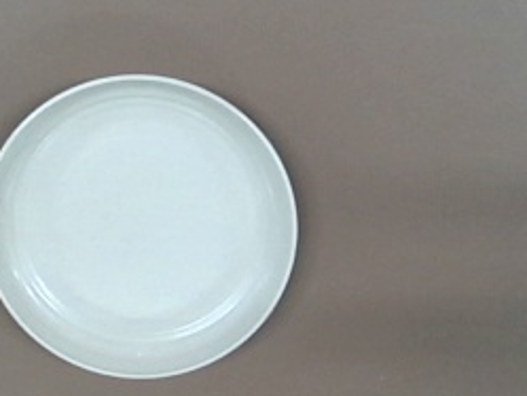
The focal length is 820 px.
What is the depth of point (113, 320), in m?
0.55
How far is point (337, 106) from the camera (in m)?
0.52
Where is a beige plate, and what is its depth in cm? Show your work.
Position in the image: (138, 227)
Opposite edges: (139, 75), (139, 378)
Size in the image = 378 - 75 = 303 px
Real size ≈ 20.0 cm
Distance from the camera = focal length * real size / size in the image = 820 * 20.0 / 303 = 54.1 cm
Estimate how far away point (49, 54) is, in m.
0.51
